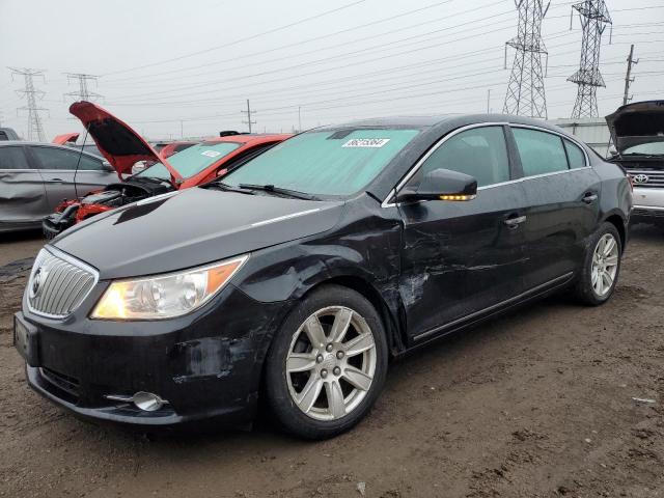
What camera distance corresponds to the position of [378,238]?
9.48 ft

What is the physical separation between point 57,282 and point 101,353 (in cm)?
50

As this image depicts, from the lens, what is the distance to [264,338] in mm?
2424

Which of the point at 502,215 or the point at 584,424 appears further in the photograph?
the point at 502,215

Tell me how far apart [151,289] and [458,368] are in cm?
207

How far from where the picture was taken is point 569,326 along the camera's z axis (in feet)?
14.2

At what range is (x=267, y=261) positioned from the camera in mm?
2475

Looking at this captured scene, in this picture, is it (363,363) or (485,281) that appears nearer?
(363,363)

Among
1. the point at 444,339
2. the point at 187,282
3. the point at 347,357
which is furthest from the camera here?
the point at 444,339

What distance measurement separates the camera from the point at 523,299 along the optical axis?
386 centimetres

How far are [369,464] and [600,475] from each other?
3.28 feet

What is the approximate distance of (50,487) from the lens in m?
2.41

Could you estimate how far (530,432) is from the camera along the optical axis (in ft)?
9.17

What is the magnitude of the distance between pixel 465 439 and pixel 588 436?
1.99ft

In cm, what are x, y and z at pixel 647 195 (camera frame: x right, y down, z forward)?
(429, -73, 764)

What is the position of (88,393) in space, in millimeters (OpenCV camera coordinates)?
(-1012, 602, 2344)

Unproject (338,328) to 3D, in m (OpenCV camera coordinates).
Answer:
(0.03, 0.38, 2.72)

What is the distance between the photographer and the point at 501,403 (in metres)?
3.10

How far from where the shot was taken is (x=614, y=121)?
8070mm

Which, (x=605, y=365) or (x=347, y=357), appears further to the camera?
(x=605, y=365)

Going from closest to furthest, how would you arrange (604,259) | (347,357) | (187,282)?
(187,282)
(347,357)
(604,259)

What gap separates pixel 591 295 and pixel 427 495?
9.70 feet

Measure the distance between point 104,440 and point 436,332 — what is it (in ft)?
5.99
